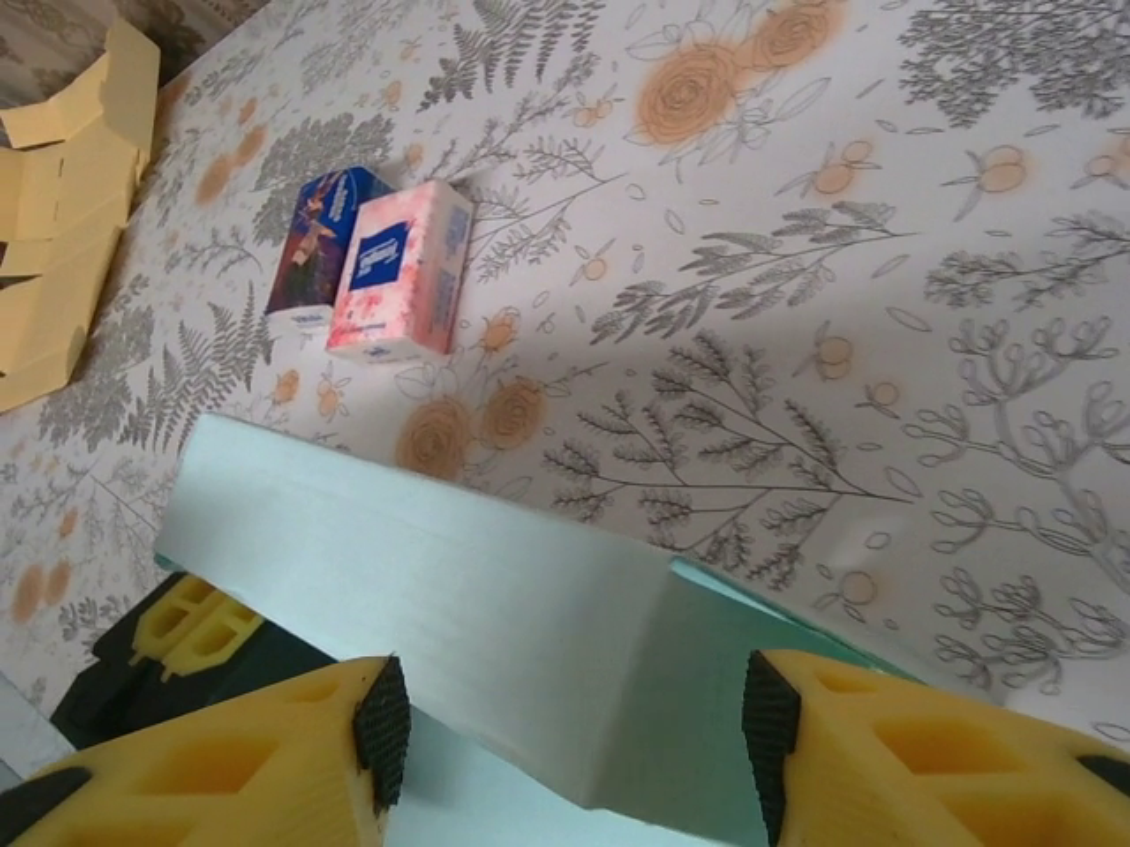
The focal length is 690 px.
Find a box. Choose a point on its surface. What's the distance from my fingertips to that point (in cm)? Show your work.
Where the fingertips would meet: pixel (578, 685), depth: about 9.3 cm
Box: pixel (398, 295), depth: about 28.0 cm
Ahead = object depth - fingertip depth = 28.0 - 9.3 = 18.7 cm
Right of the fingertips: about -7.1 cm
Down from the fingertips: about -8.7 cm
Total distance = sqrt(ahead^2 + right^2 + down^2) = sqrt(18.7^2 + (-7.1)^2 + (-8.7)^2) = 21.8 cm
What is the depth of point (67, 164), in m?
0.639
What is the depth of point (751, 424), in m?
0.214
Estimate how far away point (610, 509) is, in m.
0.232
